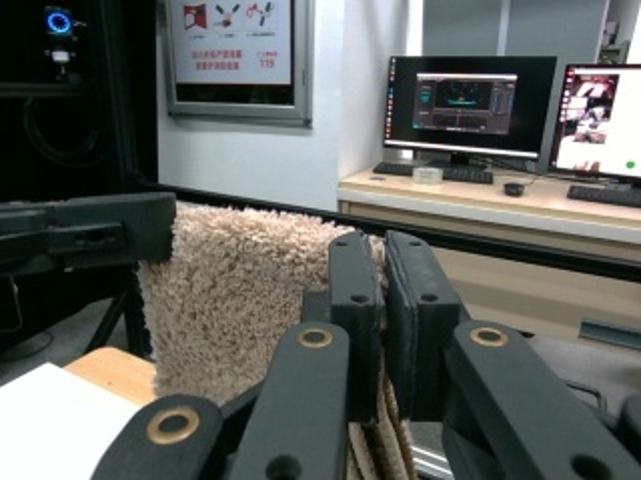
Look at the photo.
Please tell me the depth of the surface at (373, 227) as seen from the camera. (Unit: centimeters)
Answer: 114.6 cm
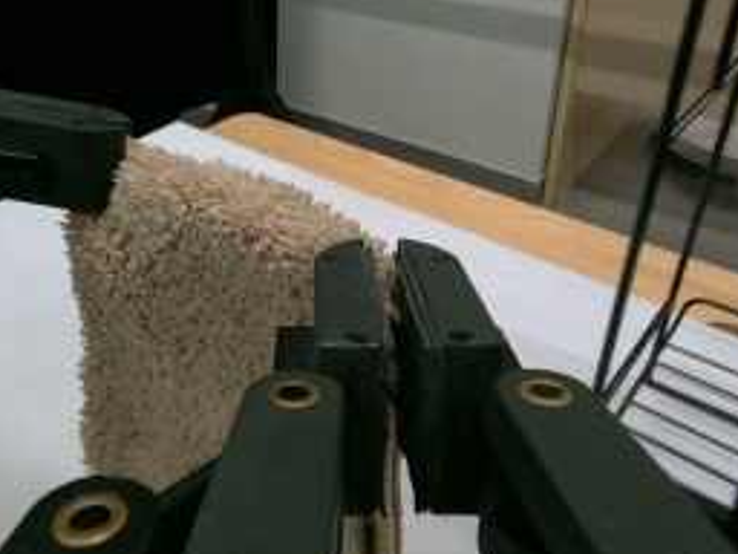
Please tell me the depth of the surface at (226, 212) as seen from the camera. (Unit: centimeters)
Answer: 15.0 cm
